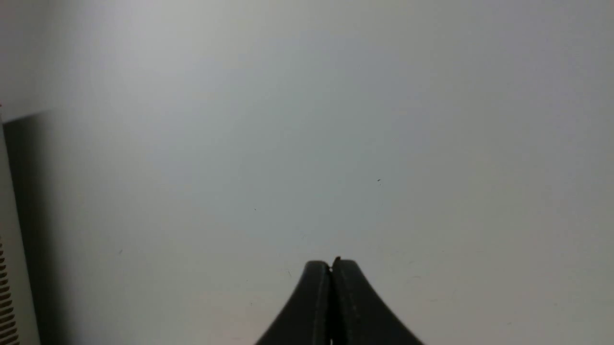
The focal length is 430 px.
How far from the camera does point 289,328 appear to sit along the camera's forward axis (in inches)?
3.18

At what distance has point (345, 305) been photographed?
0.09m

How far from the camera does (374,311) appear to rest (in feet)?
0.28

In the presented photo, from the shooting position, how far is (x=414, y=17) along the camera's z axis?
12.72 inches

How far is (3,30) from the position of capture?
0.46 meters
